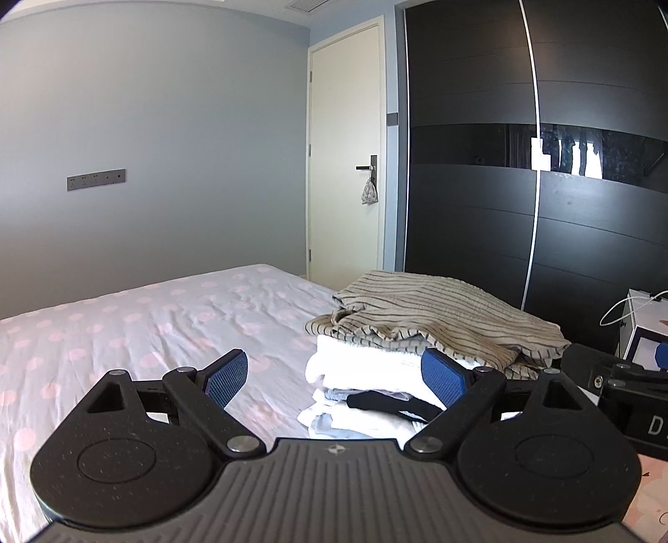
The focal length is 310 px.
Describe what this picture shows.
A black gripper with blue pads is in front of a bed with a dotted cover and a pile of folded fabrics, with a pale door and a dark glossy wardrobe behind.
Let me know the depth of the point at [296, 144].
approx. 246 centimeters
Find the depth of the bed at [146, 326].
approx. 86 centimeters
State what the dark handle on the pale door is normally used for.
Opening and closing the door
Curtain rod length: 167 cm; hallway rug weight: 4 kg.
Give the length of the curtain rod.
167 cm
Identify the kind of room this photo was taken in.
It looks like a bedroom.
What's the range from the camera to the point at [216, 247]?
approx. 220 centimeters
